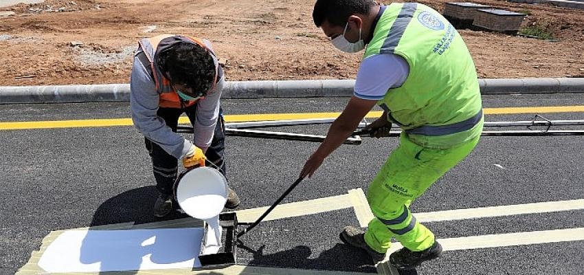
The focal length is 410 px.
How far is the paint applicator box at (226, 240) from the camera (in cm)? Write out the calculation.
Edge pixels: (222, 213), (219, 267)
Real span: about 34.5 cm
Apparent span = sqrt((222 - 219)^2 + (267 - 213)^2) = 54 px
Distance = focal length * real span / apparent span = 410 * 34.5 / 54 = 261.9 cm
